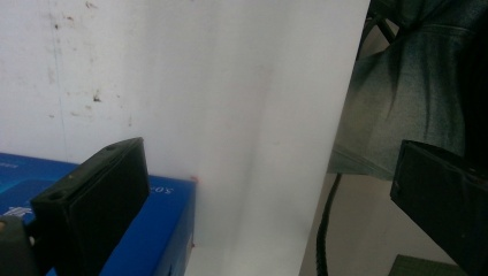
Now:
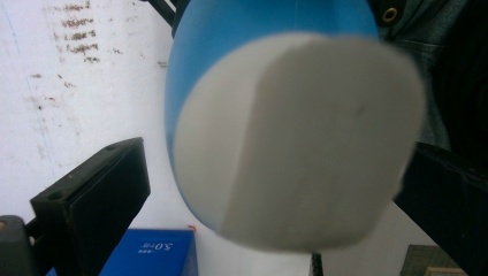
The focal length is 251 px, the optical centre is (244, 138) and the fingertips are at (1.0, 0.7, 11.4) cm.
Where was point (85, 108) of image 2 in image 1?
[104, 34]
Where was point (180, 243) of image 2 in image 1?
[181, 190]
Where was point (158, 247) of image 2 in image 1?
[158, 190]
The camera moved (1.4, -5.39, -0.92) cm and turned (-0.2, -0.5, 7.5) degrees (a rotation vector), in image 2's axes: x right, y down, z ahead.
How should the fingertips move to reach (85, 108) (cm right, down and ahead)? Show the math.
In image 1: (104, 34)
Lens distortion: small
With the camera's turn undone = (104, 34) rotated by (0.2, 0.5, -7.5) degrees = (94, 52)
Shift in y = 52 - 108 = -56 px
Pixels from centre = 52 - 138 = -86 px
Depth = (focal length · move down - pixels from centre · move ahead) / shift = (251 · (-5.39) - (-86) · (-0.92)) / (-56) = (-1352.89 - 79.12) / (-56) = -1432.01 / (-56) = 25.6 cm
Right of the camera ≈ -16.4 cm
Down from the camera ≈ -3.1 cm
Offset = (right, down, depth) - fingertips = (-16.4, -3.1, 25.6) - (1.0, 0.7, 11.4) = (-17.4, -3.8, 14.2) cm
Would closing now pinch that exact spot? no
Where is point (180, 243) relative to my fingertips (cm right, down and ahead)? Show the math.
In image 1: (181, 190)
Lens distortion: small
With the camera's turn undone = (181, 190) rotated by (0.2, 0.5, -7.5) degrees = (191, 197)
Shift in y = 197 - 243 = -46 px
Pixels from centre = 197 - 138 = 59 px
Depth = (focal length · move down - pixels from centre · move ahead) / shift = (251 · (-5.39) - 59 · (-0.92)) / (-46) = (-1352.89 - (-54.28)) / (-46) = -1298.61 / (-46) = 28.2 cm
Right of the camera = (x - centre x) · depth / focal length = (180 - 244) · 28.2 / 251 = -7.2 cm
Down from the camera = (y - centre y) · depth / focal length = (243 - 138) · 28.2 / 251 = 11.8 cm
Offset = (right, down, depth) - fingertips = (-7.2, 11.8, 28.2) - (1.0, 0.7, 11.4) = (-8.2, 11.1, 16.8) cm
Would closing now pinch that exact spot? no
